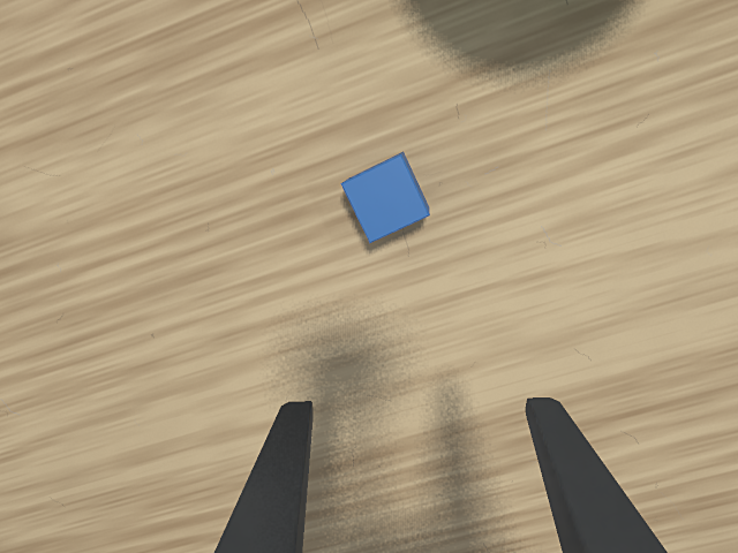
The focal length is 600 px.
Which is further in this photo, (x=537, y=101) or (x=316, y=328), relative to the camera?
(x=316, y=328)

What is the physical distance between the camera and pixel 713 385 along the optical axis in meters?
0.24

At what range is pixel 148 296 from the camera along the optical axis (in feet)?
0.83

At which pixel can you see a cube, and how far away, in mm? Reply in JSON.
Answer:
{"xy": [386, 197], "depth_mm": 211}

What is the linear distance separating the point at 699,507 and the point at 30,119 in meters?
0.32

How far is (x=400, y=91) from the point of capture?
0.23 metres

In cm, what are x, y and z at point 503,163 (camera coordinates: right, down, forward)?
(5.1, -4.3, 22.8)

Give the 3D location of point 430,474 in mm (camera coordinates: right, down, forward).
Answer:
(27, 87, 263)

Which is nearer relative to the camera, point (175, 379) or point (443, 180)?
point (443, 180)

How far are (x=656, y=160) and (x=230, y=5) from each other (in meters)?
0.17

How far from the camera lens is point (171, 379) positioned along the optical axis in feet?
0.86

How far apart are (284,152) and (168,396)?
12.0cm

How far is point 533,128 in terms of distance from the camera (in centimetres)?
22.4

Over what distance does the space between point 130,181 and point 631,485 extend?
24.5 cm

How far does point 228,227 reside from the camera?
243mm

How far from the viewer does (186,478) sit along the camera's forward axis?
10.79 inches

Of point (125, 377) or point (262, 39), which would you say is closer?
point (262, 39)

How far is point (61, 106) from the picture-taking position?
0.779ft
